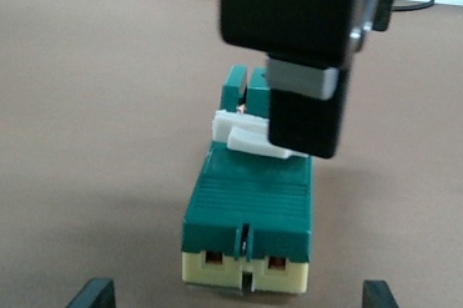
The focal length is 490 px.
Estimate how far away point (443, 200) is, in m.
0.228
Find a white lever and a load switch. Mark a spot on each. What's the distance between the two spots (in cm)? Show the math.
White lever: pixel (238, 131), depth ≈ 17.9 cm
Load switch: pixel (250, 206), depth ≈ 16.6 cm
Difference in the image plane ≈ 2.6 cm
Depth difference = 17.9 - 16.6 = 1.3 cm
Total distance = √(difference in the image plane² + depth difference²) = √(2.6² + 1.3²) = 2.9 cm
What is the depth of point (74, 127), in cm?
26.6
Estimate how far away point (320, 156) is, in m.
0.147
